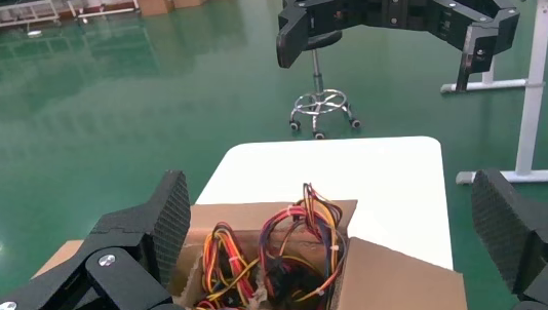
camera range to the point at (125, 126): 3001 millimetres
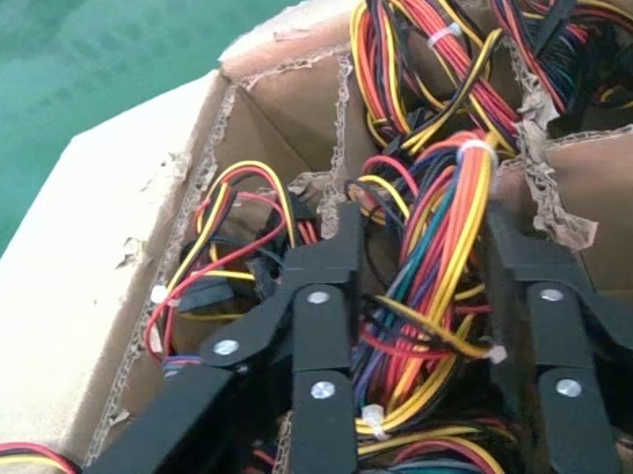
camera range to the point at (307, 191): 251 millimetres
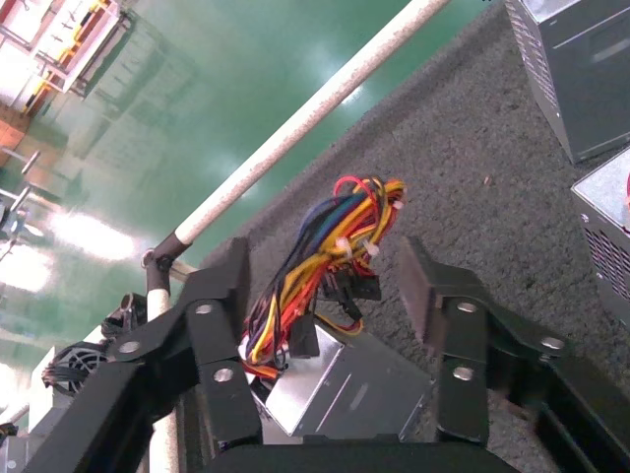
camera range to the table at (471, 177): 418 millimetres
